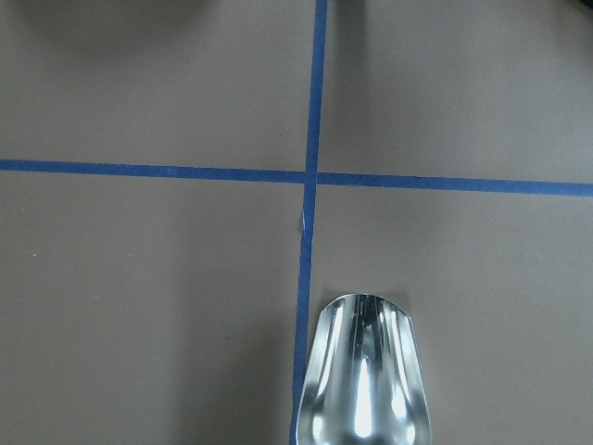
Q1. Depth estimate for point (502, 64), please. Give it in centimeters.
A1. Roughly 34.6 cm.

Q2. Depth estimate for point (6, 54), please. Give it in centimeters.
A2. Roughly 38.8 cm.

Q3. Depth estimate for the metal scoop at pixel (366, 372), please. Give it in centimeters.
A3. Roughly 32.6 cm.

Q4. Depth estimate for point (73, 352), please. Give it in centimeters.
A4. Roughly 37.1 cm.

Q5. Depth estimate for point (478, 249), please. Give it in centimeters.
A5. Roughly 34.3 cm.

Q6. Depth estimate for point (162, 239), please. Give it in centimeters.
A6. Roughly 36.8 cm.

